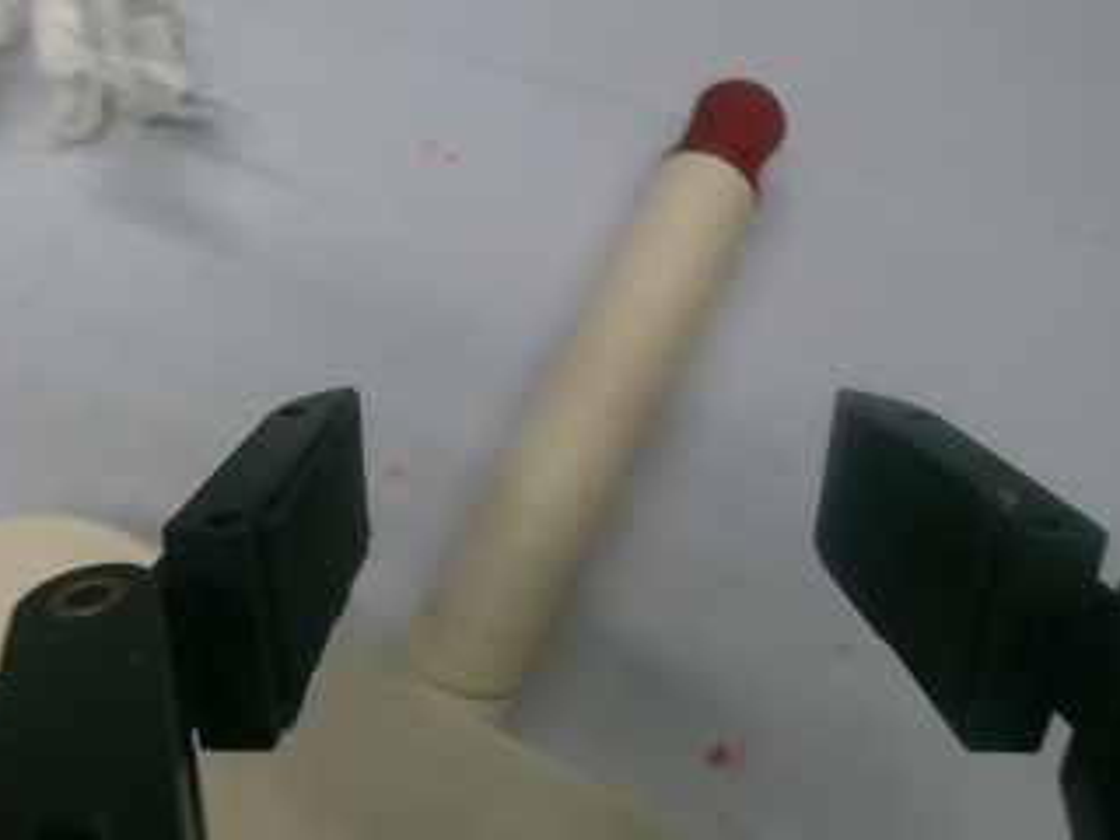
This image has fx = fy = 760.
How much is the width of the handle at pixel 617,421?
2.4 cm.
